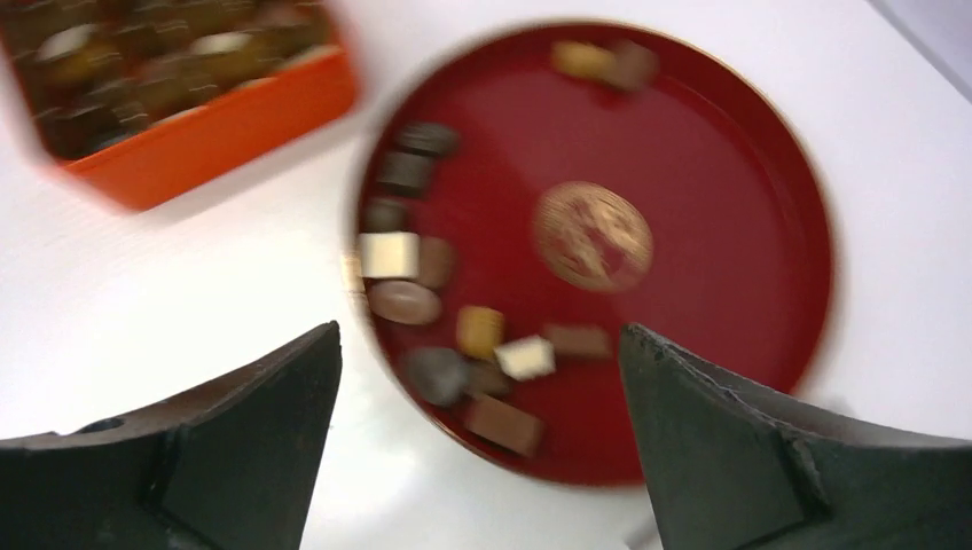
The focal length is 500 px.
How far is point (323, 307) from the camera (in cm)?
30.3
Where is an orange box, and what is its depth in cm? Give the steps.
Position in the image: (201, 143)
Opposite edges: (96, 188), (350, 67)
Apparent span = √((350 - 96)² + (188 - 67)²) = 281 px
Physical span ≈ 15.9 cm
Depth = focal length · physical span / apparent span = 500 · 15.9 / 281 = 28.3 cm
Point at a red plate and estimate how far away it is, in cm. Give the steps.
Position in the image: (713, 274)
Opposite edges: (361, 195), (824, 211)
Apparent span = √((824 - 361)² + (211 - 195)²) = 463 px
Physical span ≈ 29.1 cm
Depth = focal length · physical span / apparent span = 500 · 29.1 / 463 = 31.4 cm
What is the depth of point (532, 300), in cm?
30.7
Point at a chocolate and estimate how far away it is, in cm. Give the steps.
Position in the image: (498, 421)
Opposite edges: (471, 410), (539, 441)
Apparent span = √((539 - 471)² + (441 - 410)²) = 75 px
Physical span ≈ 4.1 cm
Depth = focal length · physical span / apparent span = 500 · 4.1 / 75 = 27.3 cm
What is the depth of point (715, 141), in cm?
34.7
